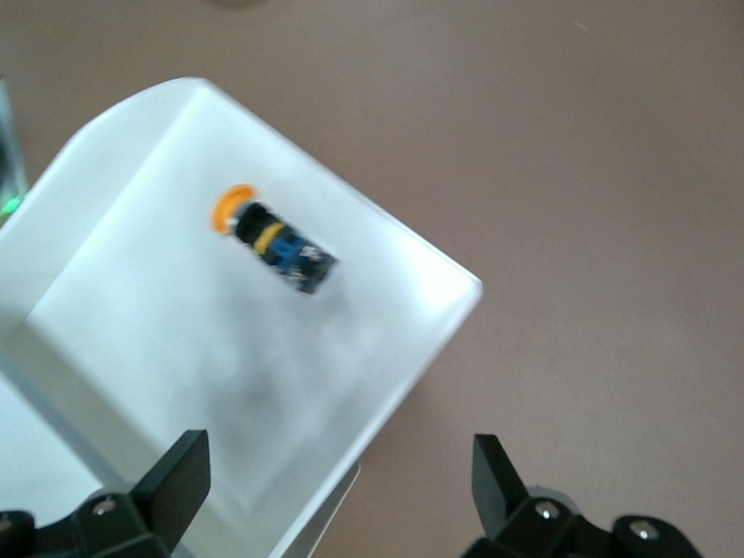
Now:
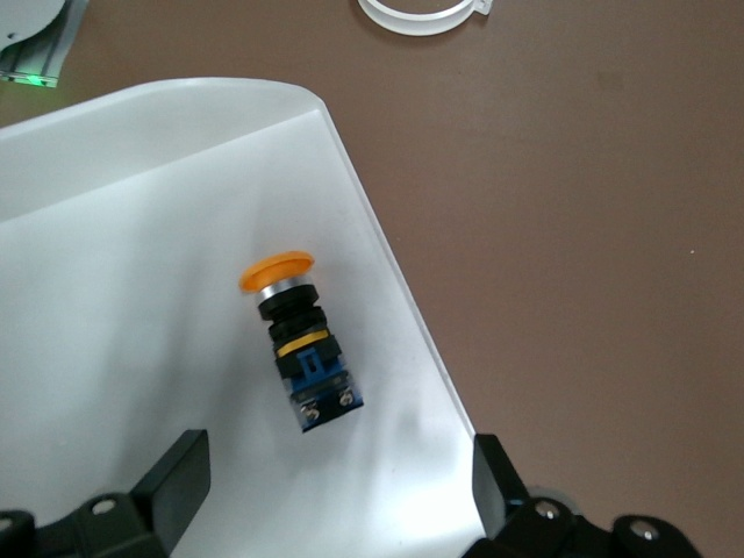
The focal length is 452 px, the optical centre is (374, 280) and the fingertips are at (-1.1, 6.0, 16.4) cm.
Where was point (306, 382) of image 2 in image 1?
[286, 260]
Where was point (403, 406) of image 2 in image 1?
[367, 247]
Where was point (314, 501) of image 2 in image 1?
[342, 338]
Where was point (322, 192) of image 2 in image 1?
[238, 142]
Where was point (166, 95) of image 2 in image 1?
[94, 135]
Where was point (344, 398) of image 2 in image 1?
[313, 255]
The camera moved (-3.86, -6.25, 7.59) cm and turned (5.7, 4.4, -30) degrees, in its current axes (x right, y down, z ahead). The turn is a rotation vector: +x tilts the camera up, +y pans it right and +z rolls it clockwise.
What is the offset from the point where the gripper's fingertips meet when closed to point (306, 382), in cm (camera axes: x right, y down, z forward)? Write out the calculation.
In image 1: (286, 260)
Lens distortion: small
Corrected for the turn = (286, 260) rotated by (-5.7, -4.4, 30) degrees = (262, 252)
Shift in y = 252 - 382 = -130 px
Pixels from centre = 252 - 280 = -28 px
Depth = (focal length * move down - pixels from centre * move ahead) / shift = (452 * (-6.25) - (-28) * 7.59) / (-130) = (-2825 - (-212.52)) / (-130) = -2612.48 / (-130) = 20.1 cm
Right of the camera = (x - centre x) * depth / focal length = (306 - 374) * 20.1 / 452 = -3.0 cm
Down from the camera = (y - centre y) * depth / focal length = (382 - 280) * 20.1 / 452 = 4.5 cm
Offset = (right, down, depth) - fingertips = (-3.0, 4.5, 20.1) - (-1.1, 6.0, 16.4) = (-1.9, -1.5, 3.7) cm
Between the fingers? no
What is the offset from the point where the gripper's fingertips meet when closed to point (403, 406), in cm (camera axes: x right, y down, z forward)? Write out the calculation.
In image 1: (367, 247)
Lens distortion: small
Corrected for the turn = (367, 247) rotated by (-5.7, -4.4, 30) degrees = (340, 282)
Shift in y = 282 - 406 = -124 px
Pixels from centre = 282 - 280 = 2 px
Depth = (focal length * move down - pixels from centre * move ahead) / shift = (452 * (-6.25) - 2 * 7.59) / (-124) = (-2825 - 15.18) / (-124) = -2840.18 / (-124) = 22.9 cm
Right of the camera = (x - centre x) * depth / focal length = (403 - 374) * 22.9 / 452 = 1.5 cm
Down from the camera = (y - centre y) * depth / focal length = (406 - 280) * 22.9 / 452 = 6.4 cm
Offset = (right, down, depth) - fingertips = (1.5, 6.4, 22.9) - (-1.1, 6.0, 16.4) = (2.6, 0.4, 6.5) cm
Between the fingers? no
